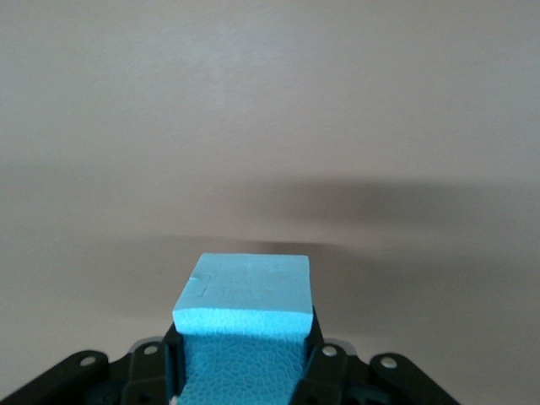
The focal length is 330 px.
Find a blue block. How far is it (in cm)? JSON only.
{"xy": [242, 314], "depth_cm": 12.8}
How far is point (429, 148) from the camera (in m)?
0.22
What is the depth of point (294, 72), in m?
0.22
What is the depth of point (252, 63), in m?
0.22
